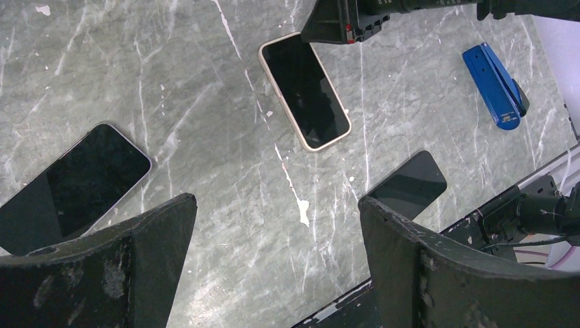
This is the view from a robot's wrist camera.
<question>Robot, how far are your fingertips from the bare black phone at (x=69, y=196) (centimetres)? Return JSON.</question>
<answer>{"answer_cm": 25.4}</answer>
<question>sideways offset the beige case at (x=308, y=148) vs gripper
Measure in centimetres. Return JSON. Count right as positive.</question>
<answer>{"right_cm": 2.9}</answer>
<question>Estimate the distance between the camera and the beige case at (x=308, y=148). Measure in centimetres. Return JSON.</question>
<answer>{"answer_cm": 38.1}</answer>
